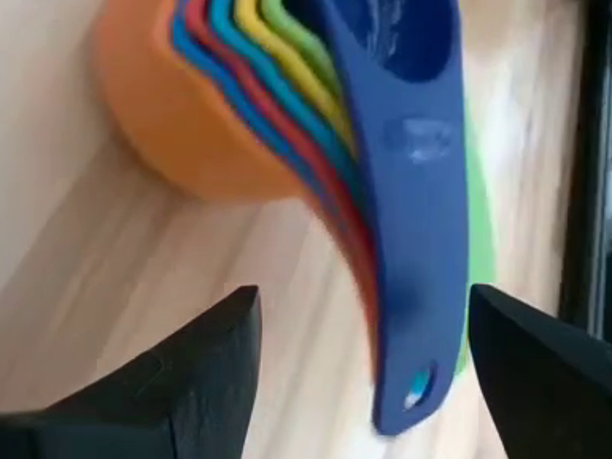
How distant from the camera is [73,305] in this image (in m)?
0.129

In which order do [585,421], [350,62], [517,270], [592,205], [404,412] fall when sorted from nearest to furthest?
[585,421] → [350,62] → [404,412] → [517,270] → [592,205]

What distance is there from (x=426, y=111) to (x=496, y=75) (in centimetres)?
22.7

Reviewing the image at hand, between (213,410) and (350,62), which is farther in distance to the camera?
(350,62)

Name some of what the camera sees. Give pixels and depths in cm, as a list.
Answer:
- dark blue handle (418, 245): 11.0 cm

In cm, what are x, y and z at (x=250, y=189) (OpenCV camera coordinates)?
(-1.4, -1.0, 12.7)

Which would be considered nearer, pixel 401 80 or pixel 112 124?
pixel 401 80

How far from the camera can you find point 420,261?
0.111 meters

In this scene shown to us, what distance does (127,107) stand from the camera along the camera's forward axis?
4.78 inches

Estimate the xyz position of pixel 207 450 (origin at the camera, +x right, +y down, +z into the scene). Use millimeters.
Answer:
(-14, 31, 72)

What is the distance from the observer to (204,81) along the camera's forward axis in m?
0.097

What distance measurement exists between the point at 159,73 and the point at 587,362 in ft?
0.297

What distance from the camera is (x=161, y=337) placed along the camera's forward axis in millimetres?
144

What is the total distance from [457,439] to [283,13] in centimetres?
20.5

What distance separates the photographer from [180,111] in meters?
0.108

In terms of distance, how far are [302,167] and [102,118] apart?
68 millimetres

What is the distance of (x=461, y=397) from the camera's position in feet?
0.777

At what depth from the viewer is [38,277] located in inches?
4.91
